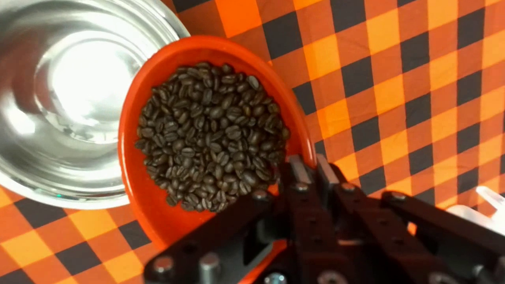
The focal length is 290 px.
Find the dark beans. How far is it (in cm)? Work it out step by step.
Pixel: (212, 138)
Edge pixels: (144, 165), (276, 102)
Size in the image = sqrt((276 - 144)^2 + (165 - 102)^2) = 146 px
Actual size ≈ 11.2 cm
Depth = focal length * actual size / size in the image = 290 * 11.2 / 146 = 22.2 cm
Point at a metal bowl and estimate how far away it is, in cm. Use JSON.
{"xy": [94, 75], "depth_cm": 29.4}
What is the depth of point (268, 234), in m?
0.122
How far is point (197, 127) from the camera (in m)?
0.209
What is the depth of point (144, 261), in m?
0.401
